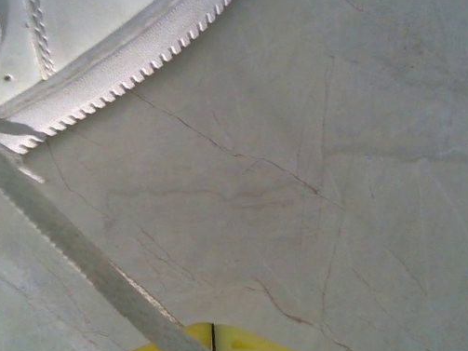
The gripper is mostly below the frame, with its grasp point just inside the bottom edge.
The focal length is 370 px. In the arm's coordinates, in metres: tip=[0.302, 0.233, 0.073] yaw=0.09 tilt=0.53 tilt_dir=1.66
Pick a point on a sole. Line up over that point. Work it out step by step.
Sole: at (163, 29)
Where the gripper would land: (213, 301)
Offset right in the picture ≈ -0.017 m
Offset up in the picture ≈ 0.103 m
Picture right, in the arm's axes = (cos(yaw), sin(yaw)) = (cos(0.09), sin(0.09)) = (0.996, 0.090)
Picture up, in the arm's axes = (-sin(yaw), cos(yaw)) = (-0.090, 0.996)
Move = offset right · picture right + offset up · picture up = -0.017 · (0.996, 0.090) + 0.103 · (-0.090, 0.996) = (-0.026, 0.101) m
Target = tip + move = (0.302, 0.233) + (-0.026, 0.101) = (0.276, 0.334) m
Distance to move = √((-0.026)² + 0.101²) = 0.104 m
Lined up before moving (within 0.02 m)? 0.104 ≥ 0.02, so no
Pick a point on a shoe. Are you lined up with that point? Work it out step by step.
Shoe: at (35, 56)
Where the gripper would land: (213, 301)
Offset right in the picture ≈ -0.054 m
Offset up in the picture ≈ 0.083 m
Picture right, in the arm's axes = (cos(yaw), sin(yaw)) = (cos(0.09), sin(0.09)) = (0.996, 0.090)
Picture up, in the arm's axes = (-sin(yaw), cos(yaw)) = (-0.090, 0.996)
Move = offset right · picture right + offset up · picture up = -0.054 · (0.996, 0.090) + 0.083 · (-0.090, 0.996) = (-0.061, 0.078) m
Target = tip + move = (0.302, 0.233) + (-0.061, 0.078) = (0.241, 0.311) m
Distance to move = √((-0.061)² + 0.078²) = 0.099 m
Lined up (within 0.02 m)? 0.099 ≥ 0.02, so no
